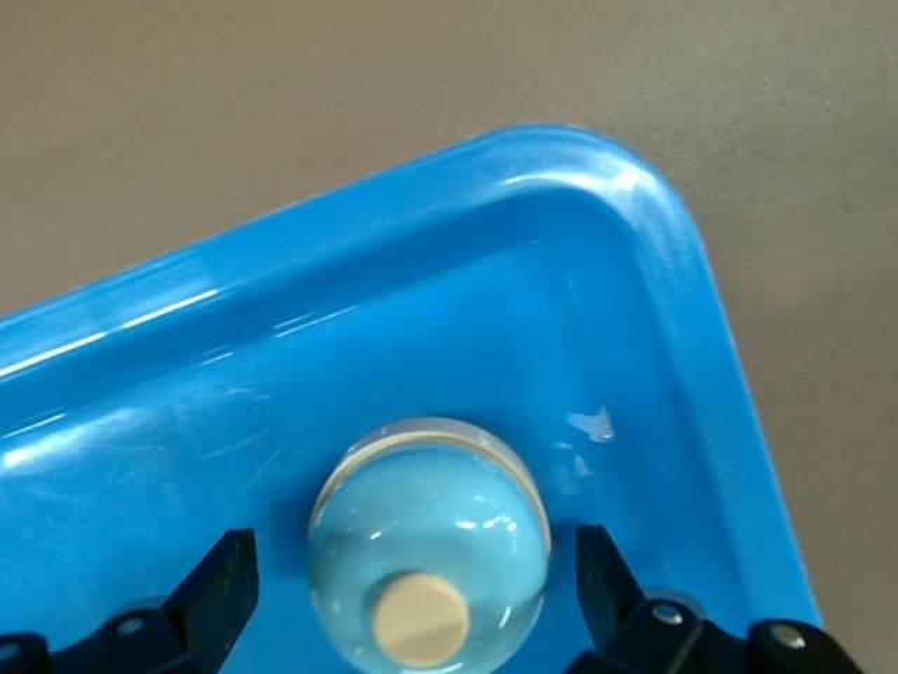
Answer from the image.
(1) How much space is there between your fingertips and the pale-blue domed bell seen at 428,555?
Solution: approximately 2in
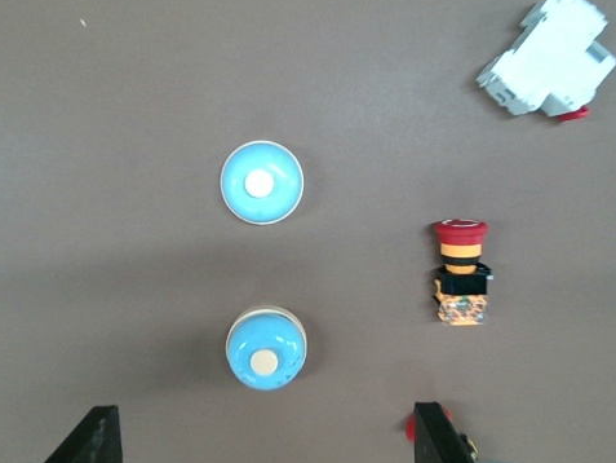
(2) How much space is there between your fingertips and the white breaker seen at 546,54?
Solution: approximately 12in
